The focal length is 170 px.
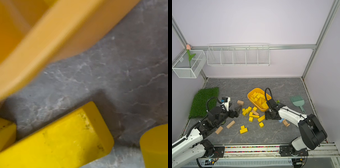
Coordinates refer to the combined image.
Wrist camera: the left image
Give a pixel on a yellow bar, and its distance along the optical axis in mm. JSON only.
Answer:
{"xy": [47, 151], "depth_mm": 116}

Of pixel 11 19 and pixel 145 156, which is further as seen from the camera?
pixel 11 19

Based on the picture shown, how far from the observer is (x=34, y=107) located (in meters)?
0.134

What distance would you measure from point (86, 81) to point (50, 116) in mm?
36

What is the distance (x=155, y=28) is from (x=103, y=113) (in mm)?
57

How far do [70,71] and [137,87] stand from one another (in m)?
0.043

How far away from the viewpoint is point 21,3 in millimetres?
116

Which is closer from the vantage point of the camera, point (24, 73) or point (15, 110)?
point (24, 73)

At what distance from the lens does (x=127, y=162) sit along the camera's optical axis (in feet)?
0.363

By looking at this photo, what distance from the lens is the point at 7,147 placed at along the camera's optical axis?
0.462ft

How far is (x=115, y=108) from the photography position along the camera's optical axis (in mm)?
107

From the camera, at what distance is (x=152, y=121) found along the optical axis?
9.8 centimetres

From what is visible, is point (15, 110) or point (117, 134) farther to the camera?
point (15, 110)

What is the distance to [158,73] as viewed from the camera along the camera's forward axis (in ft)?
0.301

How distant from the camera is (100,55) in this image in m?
0.105

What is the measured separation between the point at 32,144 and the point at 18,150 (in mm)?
12

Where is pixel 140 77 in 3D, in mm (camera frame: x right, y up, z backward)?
(33, 4, -97)

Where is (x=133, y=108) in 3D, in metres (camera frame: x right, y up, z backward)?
(0.030, -0.014, -0.102)
